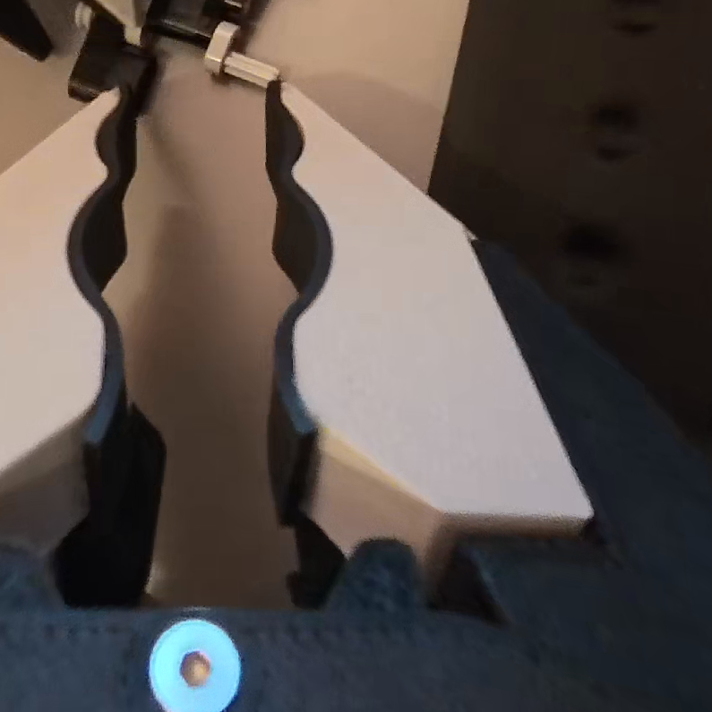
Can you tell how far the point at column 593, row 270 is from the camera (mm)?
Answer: 126 mm
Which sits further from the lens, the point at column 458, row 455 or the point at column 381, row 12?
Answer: The point at column 381, row 12
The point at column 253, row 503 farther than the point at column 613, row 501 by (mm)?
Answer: 75 mm
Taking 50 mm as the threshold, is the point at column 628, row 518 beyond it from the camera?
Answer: Yes
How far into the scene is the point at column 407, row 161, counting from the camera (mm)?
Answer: 145 mm
